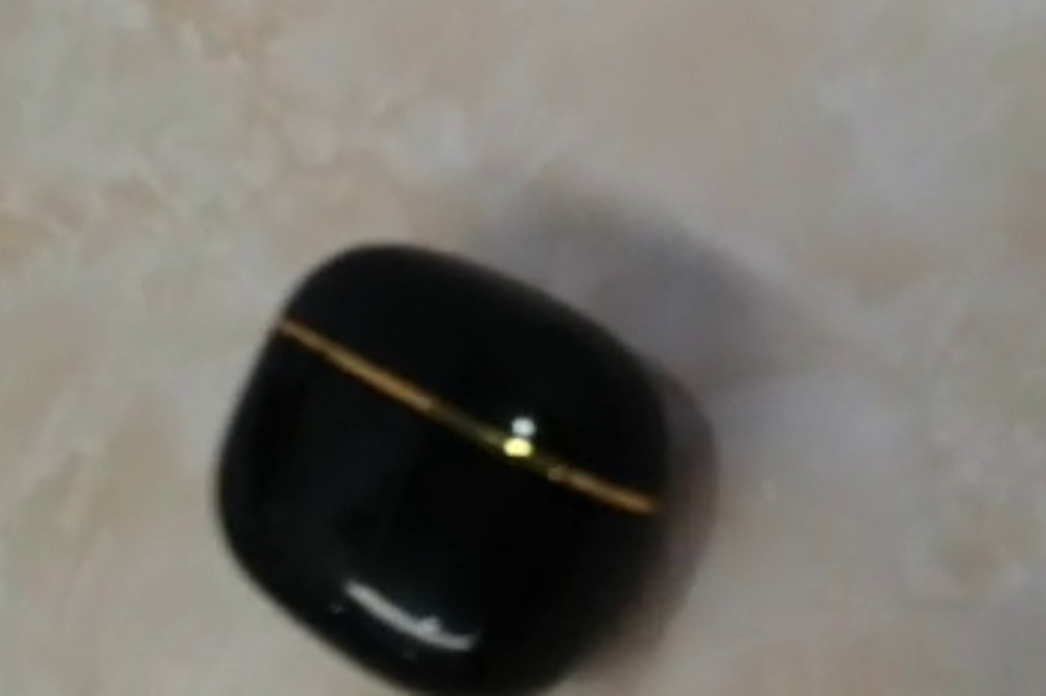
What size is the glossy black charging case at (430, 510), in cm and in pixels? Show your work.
Real size ≈ 4.3 cm
Edges: (356, 659), (538, 294)
Size in pixels = √((538 − 356)² + (659 − 294)²) = 408 px
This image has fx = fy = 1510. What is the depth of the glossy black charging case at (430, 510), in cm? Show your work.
Distance from the camera = focal length × real size ÷ size in pixels = 1510 × 4.3 ÷ 408 = 15.9 cm
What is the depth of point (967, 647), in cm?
14.1
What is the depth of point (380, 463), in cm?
15.5
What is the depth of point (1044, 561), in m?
0.139
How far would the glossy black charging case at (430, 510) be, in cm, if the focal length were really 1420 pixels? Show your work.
Distance from the camera = focal length × real size ÷ size in pixels = 1420 × 4.3 ÷ 408 = 15.0 cm
